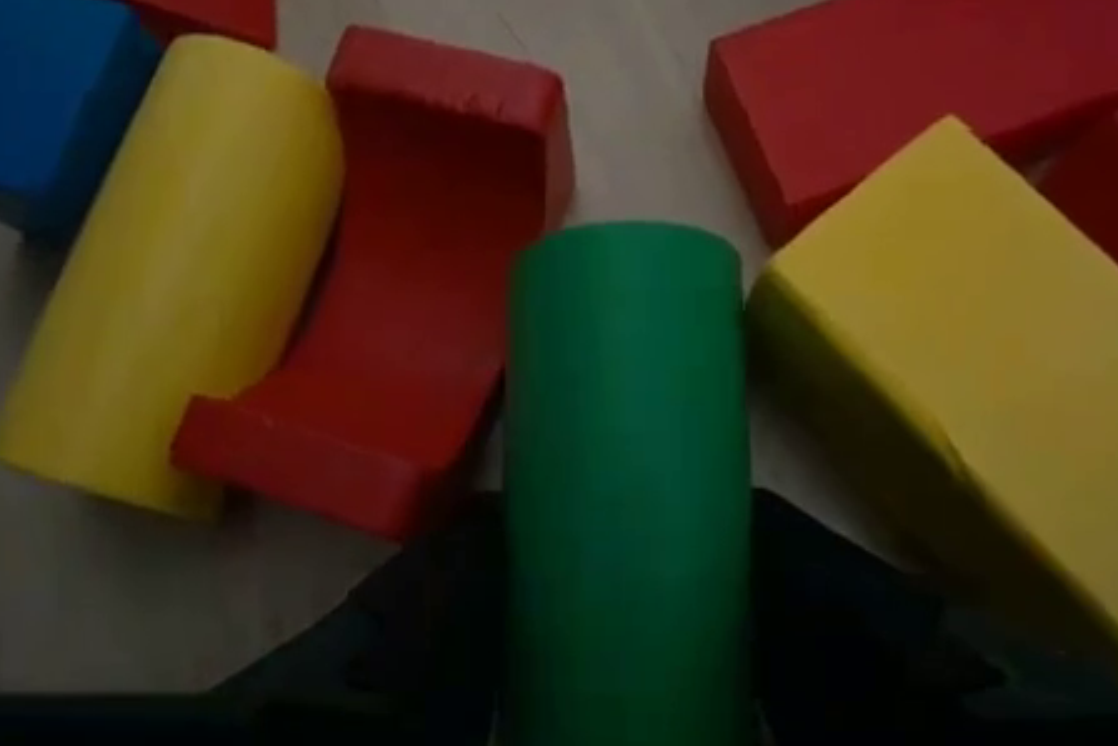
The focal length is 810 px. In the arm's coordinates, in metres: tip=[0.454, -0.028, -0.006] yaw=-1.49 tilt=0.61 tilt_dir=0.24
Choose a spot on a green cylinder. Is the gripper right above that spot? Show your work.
Green cylinder: at (626, 704)
Spot straight below the gripper: (625, 529)
Offset right in the picture ~ 0.000 m
Offset up in the picture ~ -0.019 m
Picture right, in the arm's axes = (cos(yaw), sin(yaw)) = (cos(-1.49), sin(-1.49)) = (0.081, -0.997)
Picture up, in the arm's axes = (-sin(yaw), cos(yaw)) = (0.997, 0.081)
Move = offset right * picture right + offset up * picture up = 0.000 * (0.081, -0.997) + (-0.019) * (0.997, 0.081) = (-0.019, -0.002) m
Goal = tip + move = (0.454, -0.028) + (-0.019, -0.002) = (0.435, -0.030) m
Length of the move = sqrt((-0.019)**2 + (-0.002)**2) = 0.019 m
Lined up (within 0.02 m)? 0.019 < 0.02, so yes
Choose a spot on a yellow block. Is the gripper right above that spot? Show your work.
Yellow block: at (191, 264)
Spot straight below the gripper: (625, 529)
Offset right in the picture ~ -0.047 m
Offset up in the picture ~ 0.028 m
Picture right, in the arm's axes = (cos(yaw), sin(yaw)) = (cos(-1.49), sin(-1.49)) = (0.081, -0.997)
Picture up, in the arm's axes = (-sin(yaw), cos(yaw)) = (0.997, 0.081)
Move = offset right * picture right + offset up * picture up = -0.047 * (0.081, -0.997) + 0.028 * (0.997, 0.081) = (0.024, 0.049) m
Goal = tip + move = (0.454, -0.028) + (0.024, 0.049) = (0.478, 0.021) m
Length of the move = sqrt(0.024**2 + 0.049**2) = 0.055 m
Lined up (within 0.02 m)? 0.055 >= 0.02, so no
